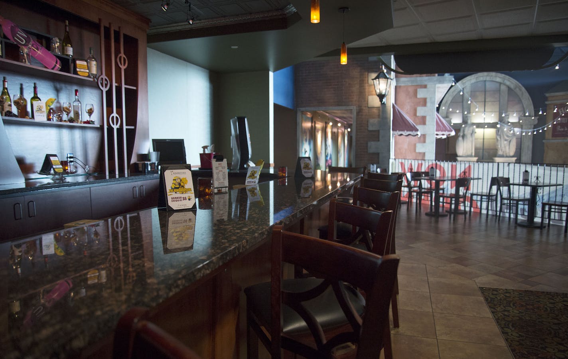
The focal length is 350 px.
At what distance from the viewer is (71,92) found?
4.04m

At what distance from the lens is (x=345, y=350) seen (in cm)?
211

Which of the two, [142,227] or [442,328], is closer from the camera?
[142,227]

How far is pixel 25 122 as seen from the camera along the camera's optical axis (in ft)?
11.3

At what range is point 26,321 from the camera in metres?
0.53

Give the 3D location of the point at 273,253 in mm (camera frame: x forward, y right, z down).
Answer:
(1027, -30, 217)

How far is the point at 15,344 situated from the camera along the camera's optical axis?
0.47 metres

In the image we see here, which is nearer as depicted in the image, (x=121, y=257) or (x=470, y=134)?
(x=121, y=257)

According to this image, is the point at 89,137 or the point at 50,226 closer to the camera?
the point at 50,226

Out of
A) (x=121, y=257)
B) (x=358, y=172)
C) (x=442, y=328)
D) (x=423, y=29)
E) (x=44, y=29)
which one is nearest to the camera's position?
(x=121, y=257)

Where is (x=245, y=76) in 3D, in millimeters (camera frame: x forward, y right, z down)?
(7207, -800, -2125)

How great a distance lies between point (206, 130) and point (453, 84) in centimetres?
1286

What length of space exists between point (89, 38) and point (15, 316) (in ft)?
15.0

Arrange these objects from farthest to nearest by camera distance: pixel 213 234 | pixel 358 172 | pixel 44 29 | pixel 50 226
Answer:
pixel 358 172 → pixel 44 29 → pixel 50 226 → pixel 213 234

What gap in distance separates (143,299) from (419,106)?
10519mm

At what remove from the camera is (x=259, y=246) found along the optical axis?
5.42ft

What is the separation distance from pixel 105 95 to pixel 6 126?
3.91ft

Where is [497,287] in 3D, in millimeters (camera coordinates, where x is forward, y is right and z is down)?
(3248, 1983, 1002)

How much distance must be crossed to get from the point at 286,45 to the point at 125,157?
9.38ft

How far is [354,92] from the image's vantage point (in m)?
8.98

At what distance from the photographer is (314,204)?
1.78 meters

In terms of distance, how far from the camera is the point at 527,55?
6121 mm

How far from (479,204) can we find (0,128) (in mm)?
8630
